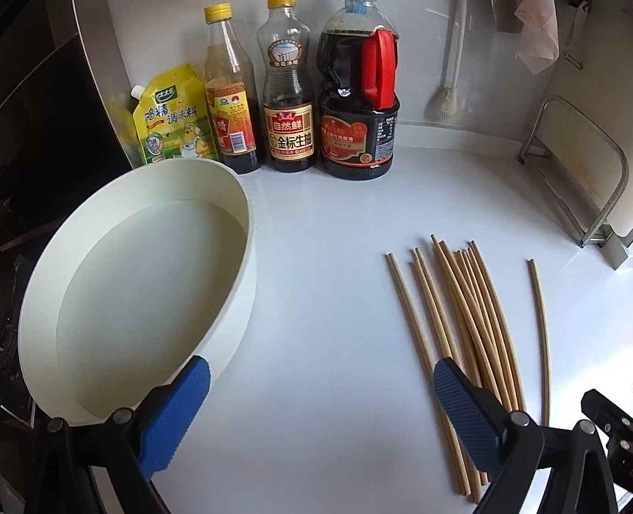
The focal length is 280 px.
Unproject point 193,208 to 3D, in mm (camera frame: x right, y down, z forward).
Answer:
(-146, -59, 305)

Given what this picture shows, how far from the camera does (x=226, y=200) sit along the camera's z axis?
11.19 inches

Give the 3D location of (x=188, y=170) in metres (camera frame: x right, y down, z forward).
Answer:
(-0.147, -0.101, 0.284)

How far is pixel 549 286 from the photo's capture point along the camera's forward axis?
0.808 ft

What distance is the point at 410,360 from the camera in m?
0.212

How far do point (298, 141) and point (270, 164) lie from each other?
7.4 cm

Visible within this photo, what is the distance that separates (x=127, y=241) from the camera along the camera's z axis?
0.930 feet

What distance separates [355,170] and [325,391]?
0.264 meters

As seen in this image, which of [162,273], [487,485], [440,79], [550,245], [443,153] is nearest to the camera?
[487,485]

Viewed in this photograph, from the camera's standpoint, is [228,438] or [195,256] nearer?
[228,438]

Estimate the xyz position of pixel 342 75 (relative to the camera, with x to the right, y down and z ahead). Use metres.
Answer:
(0.027, -0.203, 0.260)

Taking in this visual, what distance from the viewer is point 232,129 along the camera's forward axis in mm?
320

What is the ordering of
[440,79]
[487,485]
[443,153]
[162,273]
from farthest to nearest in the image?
[443,153] > [440,79] > [162,273] > [487,485]

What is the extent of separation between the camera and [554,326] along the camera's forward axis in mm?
214

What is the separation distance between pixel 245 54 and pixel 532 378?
1.543 feet

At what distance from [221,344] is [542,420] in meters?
0.288

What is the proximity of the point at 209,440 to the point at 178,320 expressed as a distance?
10.7 centimetres

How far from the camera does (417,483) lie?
0.147m

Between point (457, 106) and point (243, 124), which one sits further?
point (457, 106)

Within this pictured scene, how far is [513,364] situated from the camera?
0.637ft

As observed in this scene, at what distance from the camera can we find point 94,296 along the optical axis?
0.238 m

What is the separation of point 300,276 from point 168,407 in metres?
0.205

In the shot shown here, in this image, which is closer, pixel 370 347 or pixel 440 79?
pixel 370 347
